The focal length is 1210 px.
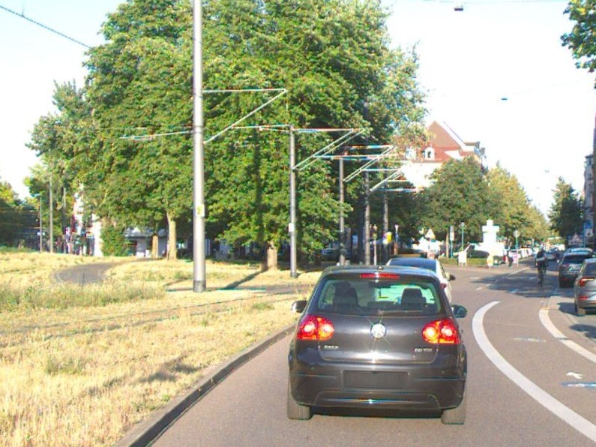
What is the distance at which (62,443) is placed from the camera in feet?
29.6

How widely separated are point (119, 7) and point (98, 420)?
6404 centimetres

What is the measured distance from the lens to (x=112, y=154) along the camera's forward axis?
7275cm

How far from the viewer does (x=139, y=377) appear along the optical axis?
13.7 m

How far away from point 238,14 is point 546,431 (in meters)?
51.5

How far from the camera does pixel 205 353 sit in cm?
1810

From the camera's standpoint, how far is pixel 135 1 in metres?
72.9

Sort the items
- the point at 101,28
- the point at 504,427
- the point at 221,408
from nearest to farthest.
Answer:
the point at 504,427
the point at 221,408
the point at 101,28

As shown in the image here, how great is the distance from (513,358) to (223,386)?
6847 millimetres

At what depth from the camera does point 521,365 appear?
1838 centimetres

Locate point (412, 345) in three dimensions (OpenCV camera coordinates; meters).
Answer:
(1.02, 1.03, 10.70)

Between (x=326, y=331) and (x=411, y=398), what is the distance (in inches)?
38.9

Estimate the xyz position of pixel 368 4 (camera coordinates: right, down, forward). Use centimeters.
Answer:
(359, -1057, 6166)

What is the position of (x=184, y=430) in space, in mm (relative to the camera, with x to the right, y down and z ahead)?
(-1019, 1775, 10923)

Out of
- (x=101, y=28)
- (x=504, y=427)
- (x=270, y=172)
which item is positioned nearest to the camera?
(x=504, y=427)

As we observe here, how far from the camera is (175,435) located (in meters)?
10.6

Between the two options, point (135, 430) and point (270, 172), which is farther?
point (270, 172)

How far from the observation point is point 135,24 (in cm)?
7245

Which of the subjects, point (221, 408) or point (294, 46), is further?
point (294, 46)

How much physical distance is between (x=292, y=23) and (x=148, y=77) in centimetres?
933

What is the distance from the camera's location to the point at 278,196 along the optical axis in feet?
206

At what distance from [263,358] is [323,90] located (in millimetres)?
43376

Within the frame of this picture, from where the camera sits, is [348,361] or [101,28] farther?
[101,28]
